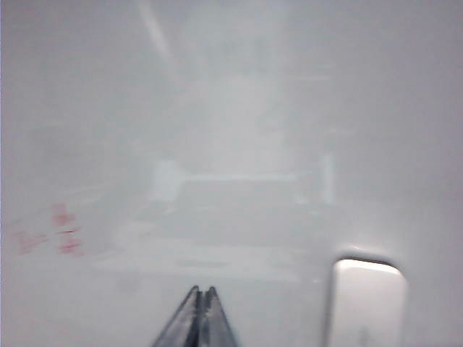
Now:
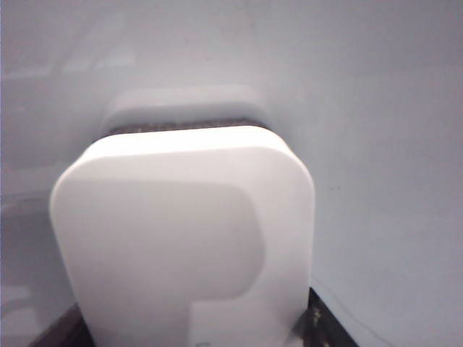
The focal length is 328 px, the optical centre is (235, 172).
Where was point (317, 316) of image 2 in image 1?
on the gripper
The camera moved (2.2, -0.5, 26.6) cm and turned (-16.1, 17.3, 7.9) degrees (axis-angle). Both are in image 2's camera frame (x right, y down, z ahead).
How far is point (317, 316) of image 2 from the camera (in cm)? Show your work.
Same point in image 1: it moves with the camera, so can't triangulate
Estimated depth ~ 9.0 cm
